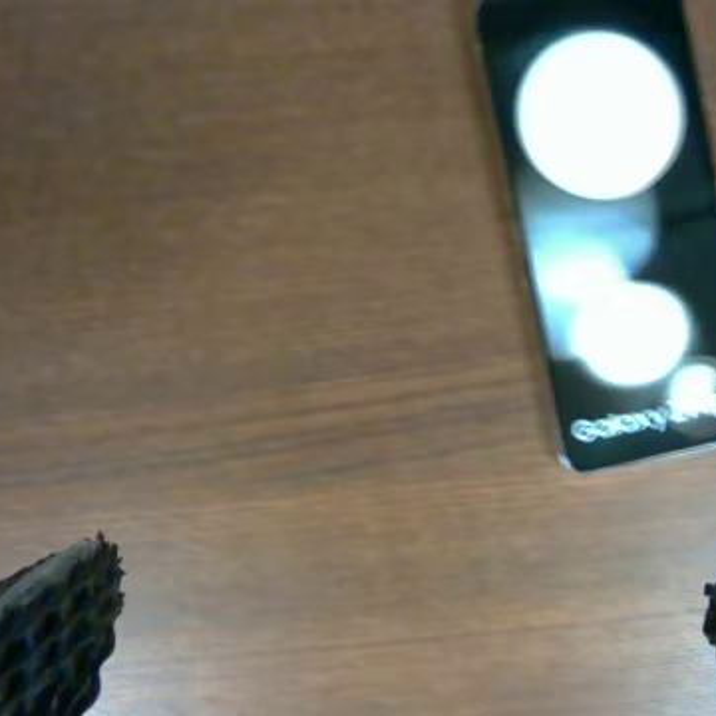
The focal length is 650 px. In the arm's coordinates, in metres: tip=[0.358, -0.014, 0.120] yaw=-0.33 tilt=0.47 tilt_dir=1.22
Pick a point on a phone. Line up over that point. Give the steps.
Phone: pixel (589, 58)
Going straight down, the gripper lands at: (421, 461)
Gap right in the image ≈ 0.055 m
Gap up in the image ≈ 0.137 m
Image right, in the arm's axes = (cos(yaw), sin(yaw)) = (cos(-0.33), sin(-0.33)) = (0.946, -0.324)
Image up, in the arm's axes = (-sin(yaw), cos(yaw)) = (0.324, 0.946)
Move = gap right · image right + gap up · image up = 0.055 · (0.946, -0.324) + 0.137 · (0.324, 0.946) = (0.096, 0.112) m
Goal = tip + move = (0.358, -0.014) + (0.096, 0.112) = (0.454, 0.098) m
Distance to move = √(0.096² + 0.112²) = 0.148 m
Lined up before the move (within 0.02 m)? 0.148 ≥ 0.02, so no
